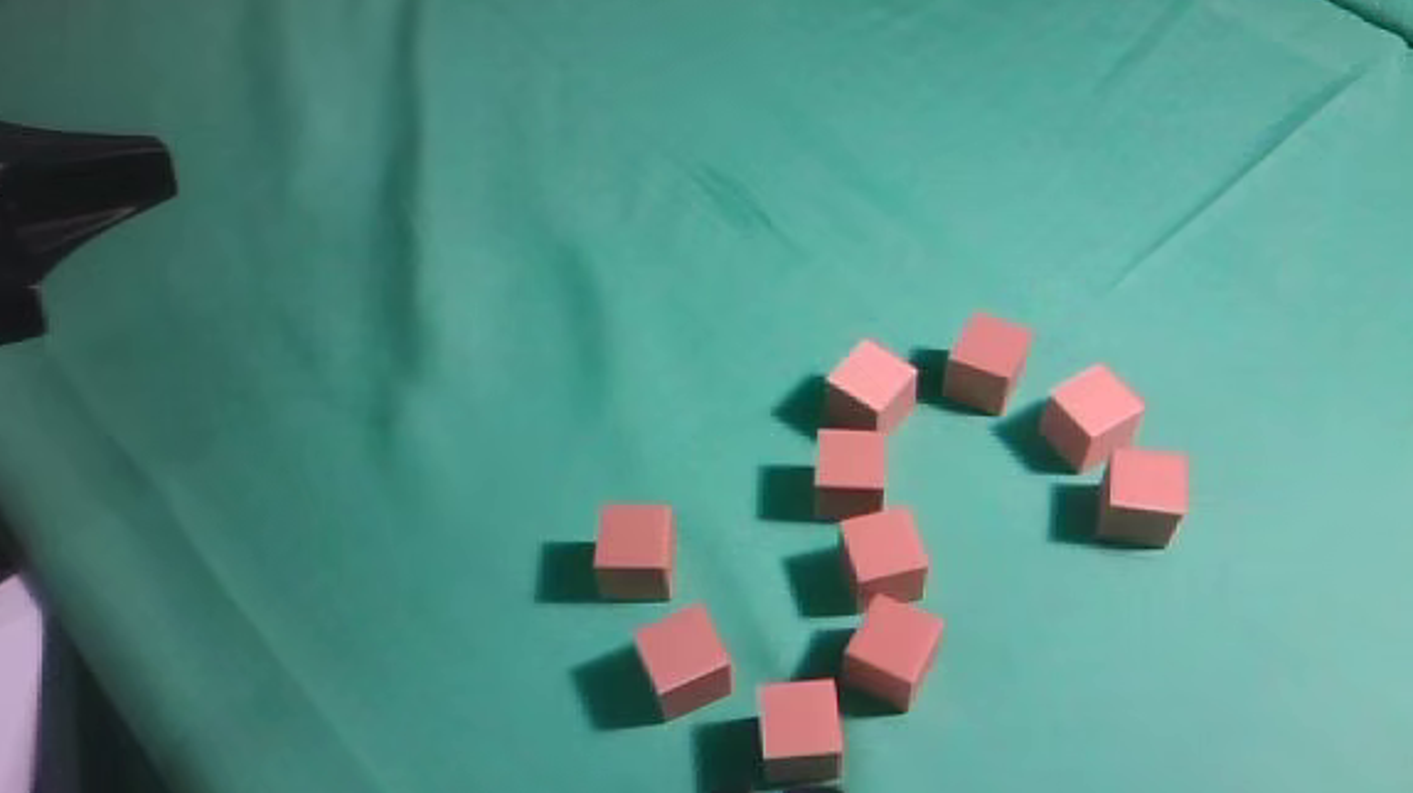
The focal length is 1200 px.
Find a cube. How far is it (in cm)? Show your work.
Location: (1091, 417)
Opposite edges: (1057, 451), (1123, 385)
Size in pixels = √((1123 − 1057)² + (451 − 385)²) = 93 px
Physical size ≈ 4.1 cm
Depth = focal length × physical size / size in pixels = 1200 × 4.1 / 93 = 52.9 cm
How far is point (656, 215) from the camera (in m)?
0.656
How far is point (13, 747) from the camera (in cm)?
48.3
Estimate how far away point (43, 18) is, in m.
0.778
